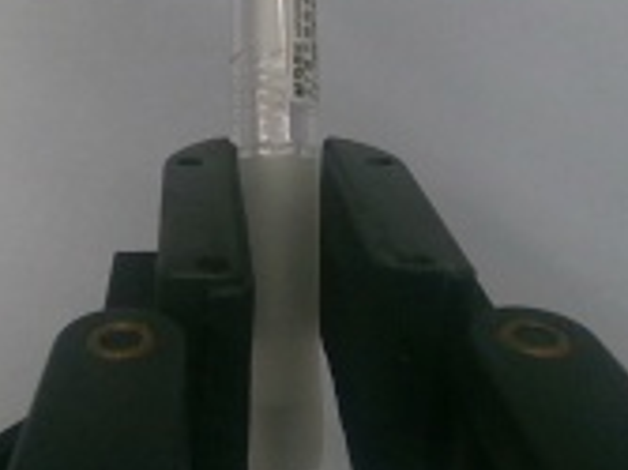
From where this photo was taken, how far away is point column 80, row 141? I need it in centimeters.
Roughly 15.3 centimeters from the viewpoint.
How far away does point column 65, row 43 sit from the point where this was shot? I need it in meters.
It's 0.155 meters away.
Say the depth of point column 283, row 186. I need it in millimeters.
It's 96 millimeters away.
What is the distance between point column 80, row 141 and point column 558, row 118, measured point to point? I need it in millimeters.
The distance is about 95 millimeters.
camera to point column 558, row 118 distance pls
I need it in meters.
Roughly 0.171 meters.
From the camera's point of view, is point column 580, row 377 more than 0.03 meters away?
yep
